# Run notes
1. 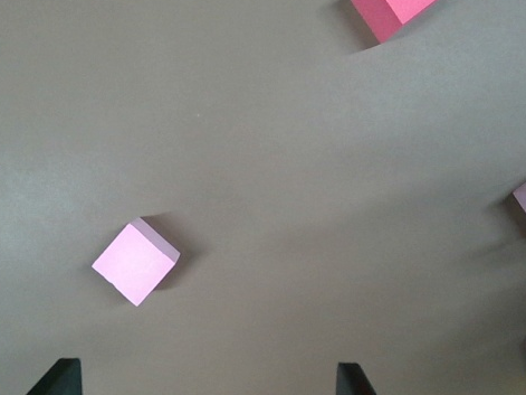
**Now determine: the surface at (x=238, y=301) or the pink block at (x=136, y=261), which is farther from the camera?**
surface at (x=238, y=301)

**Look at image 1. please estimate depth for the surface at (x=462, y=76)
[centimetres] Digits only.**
50.9

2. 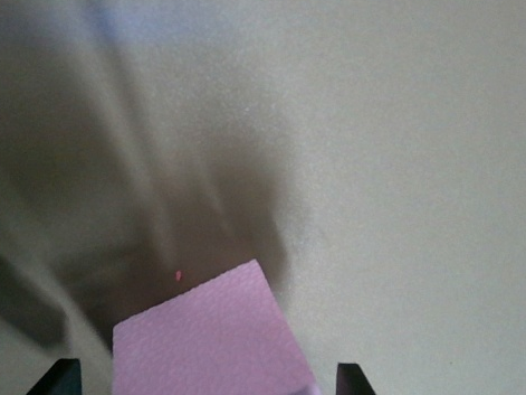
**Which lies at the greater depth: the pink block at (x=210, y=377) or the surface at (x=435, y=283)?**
surface at (x=435, y=283)

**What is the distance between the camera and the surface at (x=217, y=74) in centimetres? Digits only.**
13.0

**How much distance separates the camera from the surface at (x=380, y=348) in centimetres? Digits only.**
19.8

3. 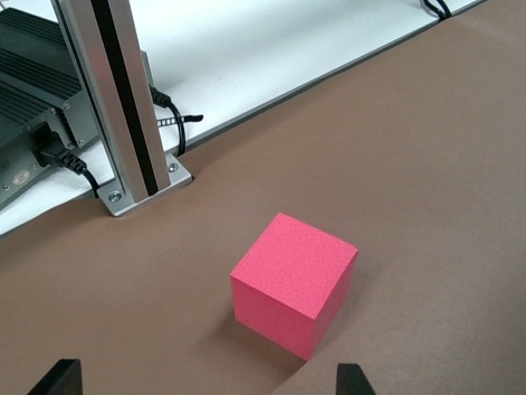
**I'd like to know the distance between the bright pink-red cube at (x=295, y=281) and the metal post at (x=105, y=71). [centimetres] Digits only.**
18.6

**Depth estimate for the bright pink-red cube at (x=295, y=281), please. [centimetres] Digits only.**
26.4

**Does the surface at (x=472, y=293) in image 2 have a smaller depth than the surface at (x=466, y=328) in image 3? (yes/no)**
yes

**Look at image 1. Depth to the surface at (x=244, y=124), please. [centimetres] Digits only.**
48.9

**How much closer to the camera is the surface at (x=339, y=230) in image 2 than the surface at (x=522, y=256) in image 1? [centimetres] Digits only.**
36.1

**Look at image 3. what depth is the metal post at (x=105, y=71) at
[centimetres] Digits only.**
28.8

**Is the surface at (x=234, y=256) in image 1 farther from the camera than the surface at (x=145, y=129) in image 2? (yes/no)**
yes

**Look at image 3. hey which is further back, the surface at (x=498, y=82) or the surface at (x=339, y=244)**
surface at (x=498, y=82)

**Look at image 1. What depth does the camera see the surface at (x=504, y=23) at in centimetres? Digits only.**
51.1

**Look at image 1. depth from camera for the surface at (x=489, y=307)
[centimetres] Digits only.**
52.6

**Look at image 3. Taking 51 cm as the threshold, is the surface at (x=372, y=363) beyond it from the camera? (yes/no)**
no

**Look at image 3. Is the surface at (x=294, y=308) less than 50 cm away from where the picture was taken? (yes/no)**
yes

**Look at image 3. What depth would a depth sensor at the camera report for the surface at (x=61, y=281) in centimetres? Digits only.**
33.4

